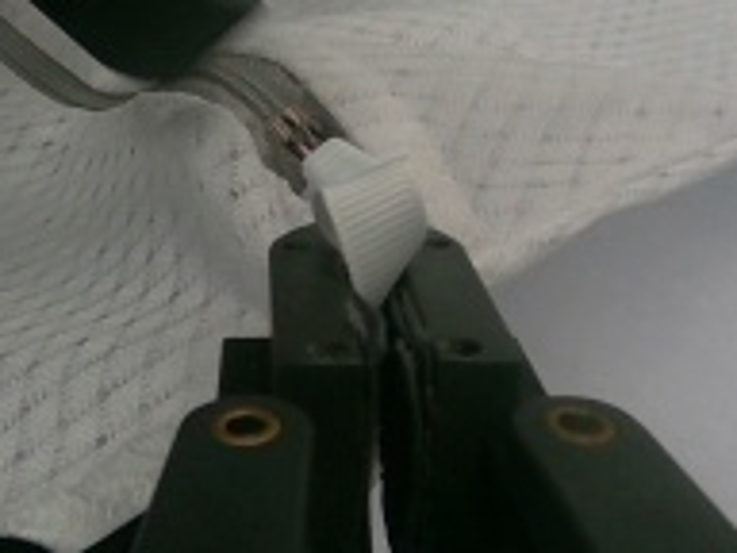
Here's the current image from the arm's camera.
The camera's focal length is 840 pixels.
Operator: Pixel x=232, y=17 and pixel x=297, y=412: distance?
A: 0.918 m
B: 0.094 m
C: 0.201 m
D: 0.429 m
Robot: B
Operator: What's the z-distance of pixel x=619, y=501 from the camera?
A: 0.032 m
B: 0.066 m
Robot: B
Operator: Tell me the distance from the viewpoint to pixel x=297, y=412.
A: 0.125 m
B: 0.075 m
Robot: B
Operator: Say how far pixel x=619, y=501 is from pixel x=447, y=370.
A: 0.020 m
B: 0.010 m
Robot: A
Operator: How far is pixel x=447, y=370 from where the picture was taken?
A: 0.048 m
B: 0.080 m
Robot: B
Operator: Give the depth of pixel x=232, y=17 relative to the camera.
A: 0.228 m
B: 0.146 m
Robot: B
